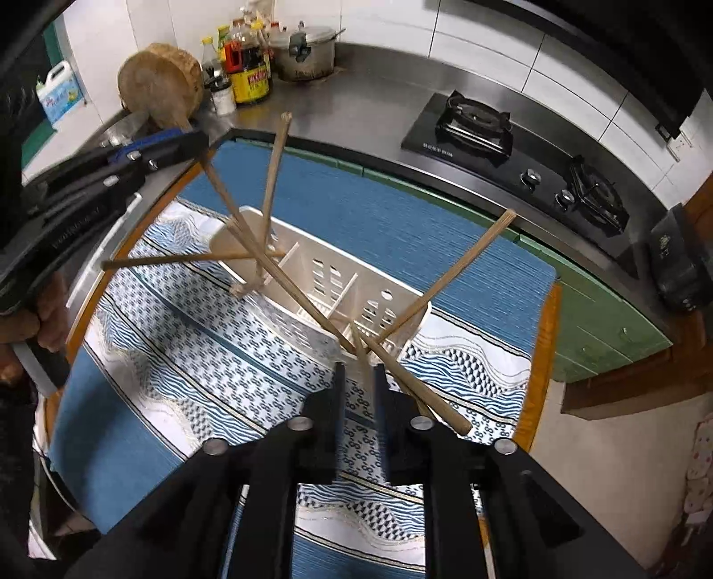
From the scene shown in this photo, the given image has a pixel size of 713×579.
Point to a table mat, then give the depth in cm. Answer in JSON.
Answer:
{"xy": [446, 249], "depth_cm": 38.5}

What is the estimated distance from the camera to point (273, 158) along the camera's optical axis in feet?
0.591

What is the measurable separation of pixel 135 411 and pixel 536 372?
590 mm

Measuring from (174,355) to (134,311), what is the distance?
0.116 m

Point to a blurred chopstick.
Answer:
(363, 356)

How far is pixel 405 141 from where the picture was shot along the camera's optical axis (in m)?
0.547

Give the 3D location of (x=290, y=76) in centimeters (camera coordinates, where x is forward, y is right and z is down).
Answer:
(65.2, -21.3, -74.3)

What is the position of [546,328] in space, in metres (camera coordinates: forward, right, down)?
(0.360, 0.305, 0.039)

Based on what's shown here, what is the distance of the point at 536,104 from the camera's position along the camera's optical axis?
0.565 metres

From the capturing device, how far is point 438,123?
59.0 cm

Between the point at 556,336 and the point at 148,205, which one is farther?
the point at 148,205

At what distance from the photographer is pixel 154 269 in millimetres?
359

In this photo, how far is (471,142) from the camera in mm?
567

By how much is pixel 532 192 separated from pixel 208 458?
72.5 cm

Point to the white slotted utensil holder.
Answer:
[339, 289]

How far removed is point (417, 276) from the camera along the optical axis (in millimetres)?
375

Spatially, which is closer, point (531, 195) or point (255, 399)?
point (255, 399)

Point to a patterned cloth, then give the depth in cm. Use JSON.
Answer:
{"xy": [187, 338], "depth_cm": 32.7}

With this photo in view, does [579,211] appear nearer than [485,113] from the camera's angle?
Yes

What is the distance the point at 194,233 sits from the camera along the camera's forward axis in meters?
0.391

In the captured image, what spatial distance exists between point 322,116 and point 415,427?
0.728 m
